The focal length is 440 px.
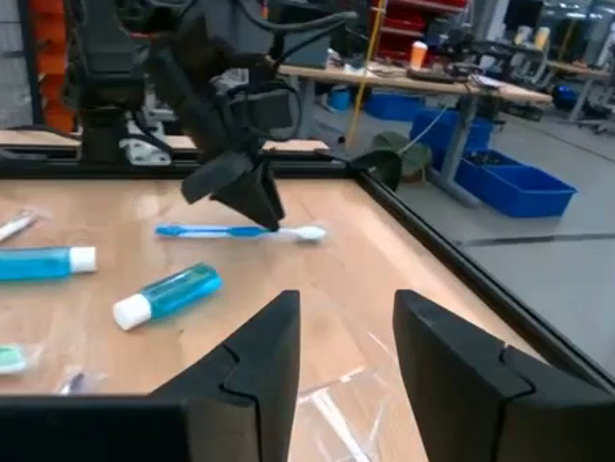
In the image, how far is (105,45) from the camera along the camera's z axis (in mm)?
483

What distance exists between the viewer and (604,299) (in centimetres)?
208.0

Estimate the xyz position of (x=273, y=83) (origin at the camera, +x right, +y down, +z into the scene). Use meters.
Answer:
(-0.033, -0.141, 0.416)

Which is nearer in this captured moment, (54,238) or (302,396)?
(302,396)

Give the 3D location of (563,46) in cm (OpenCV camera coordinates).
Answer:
(295.8, -213.1, 500.5)

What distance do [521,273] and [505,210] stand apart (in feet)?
2.56

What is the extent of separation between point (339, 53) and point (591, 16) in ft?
13.93

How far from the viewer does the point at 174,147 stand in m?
0.64

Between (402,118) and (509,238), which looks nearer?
(509,238)

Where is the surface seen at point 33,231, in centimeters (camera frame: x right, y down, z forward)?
(-27.7, 0.1, 43.3)

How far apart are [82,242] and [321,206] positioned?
0.971 feet

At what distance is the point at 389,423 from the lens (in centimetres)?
30.1

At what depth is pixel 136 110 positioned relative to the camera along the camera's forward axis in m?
0.55

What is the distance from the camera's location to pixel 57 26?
2122 millimetres

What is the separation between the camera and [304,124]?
8.531 ft

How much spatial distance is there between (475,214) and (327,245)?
248.8 cm

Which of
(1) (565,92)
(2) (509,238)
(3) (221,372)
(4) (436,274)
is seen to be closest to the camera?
(3) (221,372)

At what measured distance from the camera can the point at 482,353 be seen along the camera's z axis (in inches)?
2.77

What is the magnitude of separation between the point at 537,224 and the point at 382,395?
2796mm

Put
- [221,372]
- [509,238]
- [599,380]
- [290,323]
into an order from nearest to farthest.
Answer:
[221,372]
[290,323]
[599,380]
[509,238]

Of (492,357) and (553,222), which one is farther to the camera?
(553,222)

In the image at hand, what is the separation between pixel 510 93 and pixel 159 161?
2479 mm

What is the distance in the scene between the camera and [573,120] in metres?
5.36
